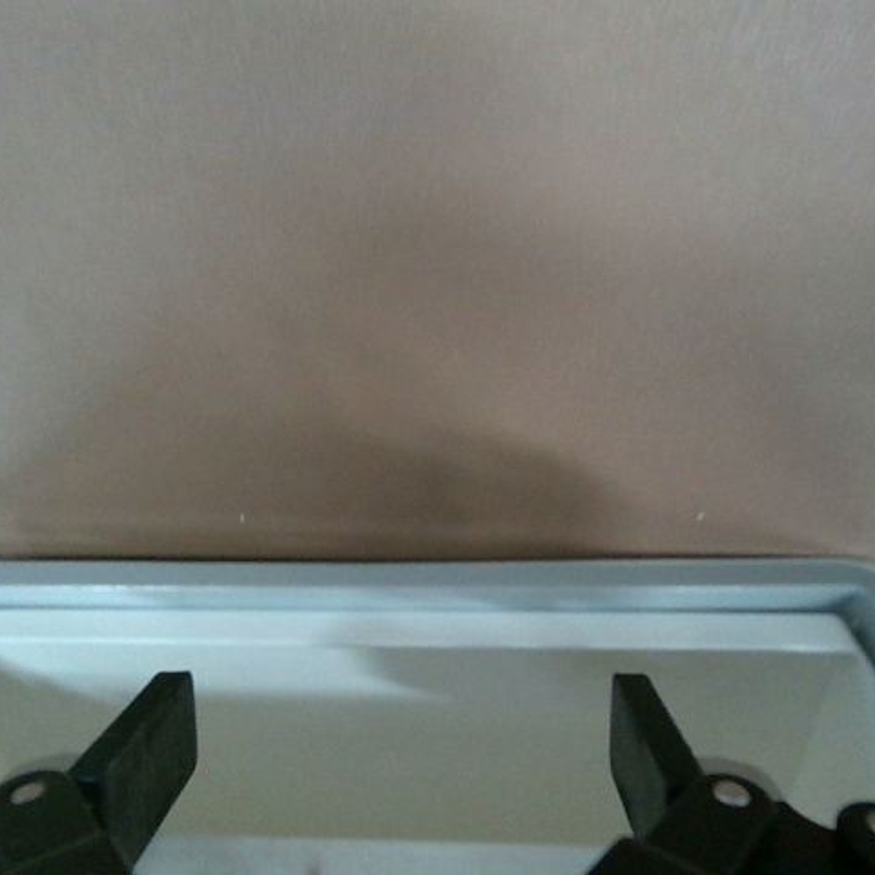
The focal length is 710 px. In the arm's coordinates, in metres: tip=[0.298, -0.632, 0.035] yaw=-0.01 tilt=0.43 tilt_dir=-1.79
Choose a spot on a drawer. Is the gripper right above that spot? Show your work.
Drawer: pixel (409, 587)
Spot straight below the gripper: (413, 661)
Gap right in the image ≈ -0.002 m
Gap up in the image ≈ 0.013 m
Image right, in the arm's axes = (cos(yaw), sin(yaw)) = (cos(-0.01), sin(-0.01)) = (1.000, -0.010)
Image up, in the arm's axes = (-sin(yaw), cos(yaw)) = (0.010, 1.000)
Move = gap right × image right + gap up × image up = -0.002 × (1.000, -0.010) + 0.013 × (0.010, 1.000) = (-0.002, 0.013) m
Goal = tip + move = (0.298, -0.632) + (-0.002, 0.013) = (0.296, -0.619) m
Length of the move = √((-0.002)² + 0.013²) = 0.013 m
Lined up (within 0.02 m)? 0.013 < 0.02, so yes
